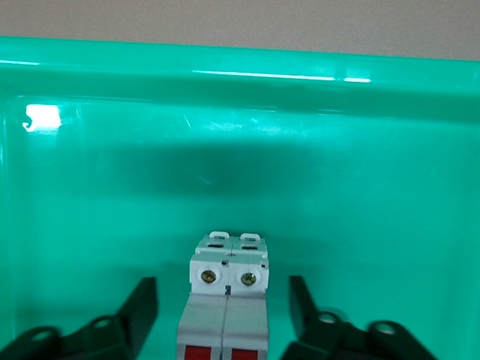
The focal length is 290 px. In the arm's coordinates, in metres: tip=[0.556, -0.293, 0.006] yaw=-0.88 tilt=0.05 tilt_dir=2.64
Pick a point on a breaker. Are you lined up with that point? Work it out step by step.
Breaker: pixel (227, 300)
Where the gripper would land: (222, 286)
Offset right in the picture ≈ 0.005 m
Offset up in the picture ≈ 0.010 m, ignoring height (the point only appears below the landing spot because of the viewpoint)
Picture right, in the arm's axes = (cos(yaw), sin(yaw)) = (cos(-0.88), sin(-0.88)) = (0.637, -0.771)
Picture up, in the arm's axes = (-sin(yaw), cos(yaw)) = (0.771, 0.637)
Move = offset right × picture right + offset up × picture up = 0.005 × (0.637, -0.771) + 0.010 × (0.771, 0.637) = (0.011, 0.003) m
Target = tip + move = (0.556, -0.293) + (0.011, 0.003) = (0.567, -0.290) m
Distance to move = √(0.011² + 0.003²) = 0.011 m
Lined up (within 0.02 m)? 0.011 < 0.02, so yes
